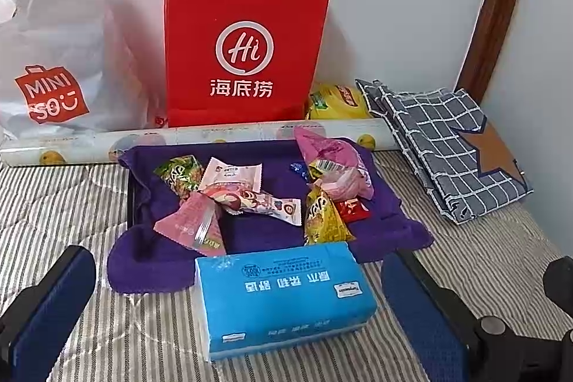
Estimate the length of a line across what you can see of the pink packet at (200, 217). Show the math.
Physical size ≈ 5.8 cm
Opposite edges: (186, 246), (210, 198)
Size in the image = sqrt((210 - 186)^2 + (246 - 198)^2) = 54 px
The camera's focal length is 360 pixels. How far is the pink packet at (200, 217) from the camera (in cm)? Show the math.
Depth = focal length * physical size / size in the image = 360 * 5.8 / 54 = 38.7 cm
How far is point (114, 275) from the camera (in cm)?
33.1
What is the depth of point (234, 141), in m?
0.518
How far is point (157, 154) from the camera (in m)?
0.485
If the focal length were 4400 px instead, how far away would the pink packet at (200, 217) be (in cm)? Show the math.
Depth = focal length * physical size / size in the image = 4400 * 5.8 / 54 = 472.6 cm
